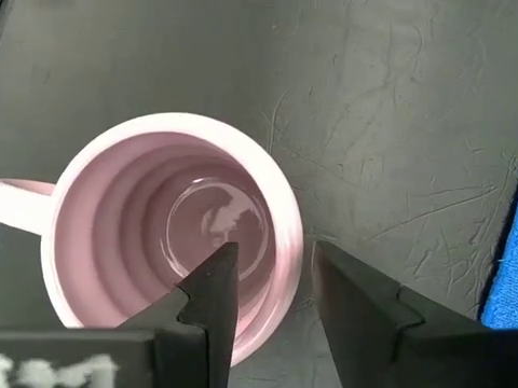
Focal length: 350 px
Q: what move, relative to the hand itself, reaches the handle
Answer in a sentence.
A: The handle is 9.5 cm to the left, 0.9 cm up and 2.4 cm forward.
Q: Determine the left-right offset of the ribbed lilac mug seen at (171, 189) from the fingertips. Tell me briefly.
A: Looks like 4.4 cm to the left.
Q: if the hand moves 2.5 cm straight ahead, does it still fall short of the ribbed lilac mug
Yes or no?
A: yes
